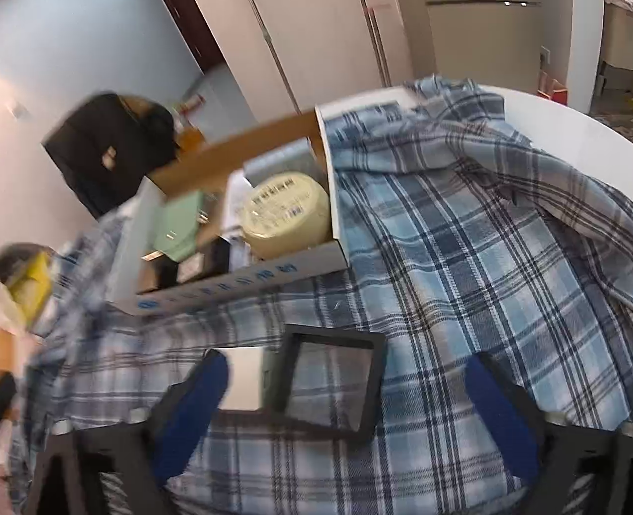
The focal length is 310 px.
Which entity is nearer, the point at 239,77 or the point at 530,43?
the point at 530,43

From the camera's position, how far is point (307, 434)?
174 mm

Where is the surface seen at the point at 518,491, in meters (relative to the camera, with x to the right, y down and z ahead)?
(0.111, 0.134, 0.105)

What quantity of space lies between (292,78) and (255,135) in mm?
1393

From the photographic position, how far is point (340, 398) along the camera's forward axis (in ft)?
0.596

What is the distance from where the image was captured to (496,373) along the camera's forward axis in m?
0.080

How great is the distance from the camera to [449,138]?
8.66 inches

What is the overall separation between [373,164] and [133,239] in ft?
0.907

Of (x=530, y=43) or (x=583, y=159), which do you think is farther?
(x=530, y=43)

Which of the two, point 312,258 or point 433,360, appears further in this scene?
point 312,258

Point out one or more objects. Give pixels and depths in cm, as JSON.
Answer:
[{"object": "white block", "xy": [244, 379], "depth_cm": 18.8}]

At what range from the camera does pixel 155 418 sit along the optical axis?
6.7cm

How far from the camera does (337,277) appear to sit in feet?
0.756

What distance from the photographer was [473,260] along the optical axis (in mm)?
203

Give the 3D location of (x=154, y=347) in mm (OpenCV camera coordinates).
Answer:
(-154, 82, 249)

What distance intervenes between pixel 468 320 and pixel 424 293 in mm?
36

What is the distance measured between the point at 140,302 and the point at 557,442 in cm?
30.4

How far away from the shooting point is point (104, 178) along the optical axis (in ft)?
3.991
